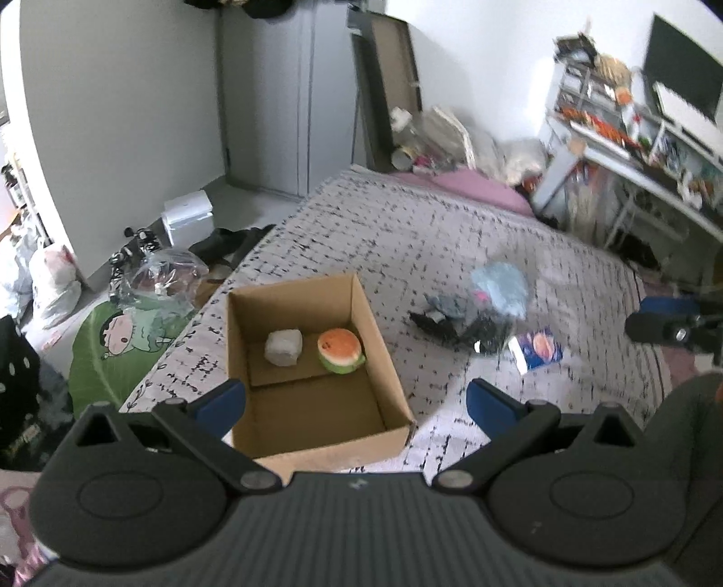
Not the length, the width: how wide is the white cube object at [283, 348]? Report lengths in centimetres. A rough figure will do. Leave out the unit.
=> 5
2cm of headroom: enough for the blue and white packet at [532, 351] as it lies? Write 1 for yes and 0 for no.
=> 0
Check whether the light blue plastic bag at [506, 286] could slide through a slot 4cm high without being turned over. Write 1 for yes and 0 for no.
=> 0
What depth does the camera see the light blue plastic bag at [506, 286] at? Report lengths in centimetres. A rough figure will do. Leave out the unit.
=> 44
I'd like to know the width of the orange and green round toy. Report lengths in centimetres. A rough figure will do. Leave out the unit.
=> 5
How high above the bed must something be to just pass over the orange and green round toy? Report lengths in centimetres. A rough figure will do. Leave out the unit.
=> 3
